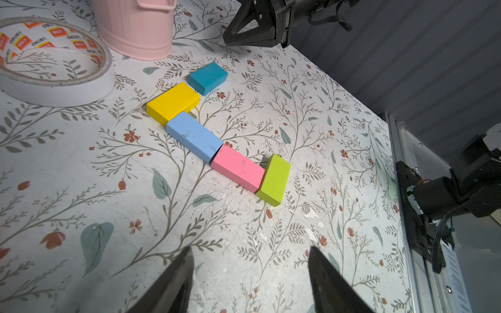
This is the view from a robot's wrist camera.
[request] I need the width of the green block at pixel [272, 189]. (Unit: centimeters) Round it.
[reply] 3 cm
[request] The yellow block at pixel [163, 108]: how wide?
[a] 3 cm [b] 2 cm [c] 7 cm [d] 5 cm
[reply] a
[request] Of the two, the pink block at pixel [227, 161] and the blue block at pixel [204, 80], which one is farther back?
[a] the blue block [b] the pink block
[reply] a
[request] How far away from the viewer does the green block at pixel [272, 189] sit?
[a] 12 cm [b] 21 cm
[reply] b
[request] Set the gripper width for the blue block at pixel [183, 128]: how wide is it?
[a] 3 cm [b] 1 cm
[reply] a
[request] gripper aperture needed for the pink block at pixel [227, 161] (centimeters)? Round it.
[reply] 3 cm
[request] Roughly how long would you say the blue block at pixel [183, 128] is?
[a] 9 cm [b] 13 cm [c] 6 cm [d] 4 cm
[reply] c
